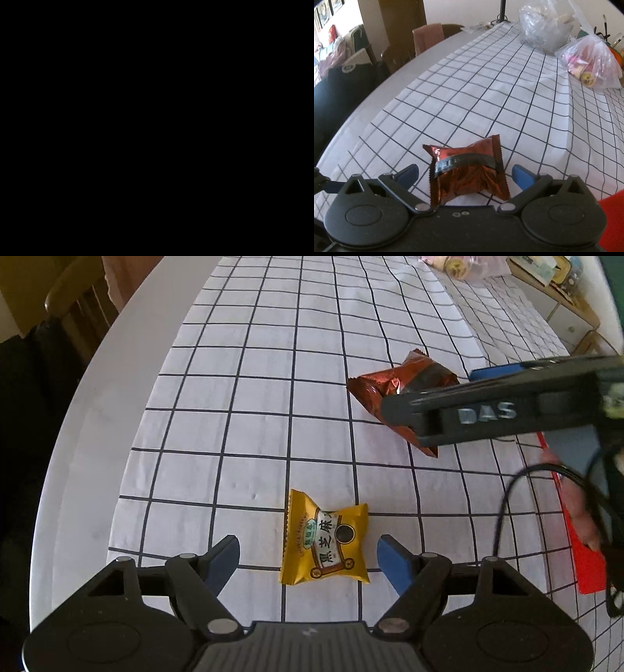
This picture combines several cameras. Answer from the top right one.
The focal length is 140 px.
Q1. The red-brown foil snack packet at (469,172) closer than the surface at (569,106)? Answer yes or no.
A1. yes

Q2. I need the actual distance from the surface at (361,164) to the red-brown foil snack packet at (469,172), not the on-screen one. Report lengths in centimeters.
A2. 20 cm

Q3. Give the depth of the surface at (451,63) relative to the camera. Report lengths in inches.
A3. 14 in

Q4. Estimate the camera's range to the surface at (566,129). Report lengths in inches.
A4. 8 in

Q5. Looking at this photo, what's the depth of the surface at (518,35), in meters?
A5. 0.51 m

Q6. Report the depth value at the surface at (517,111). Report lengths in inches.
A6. 10 in

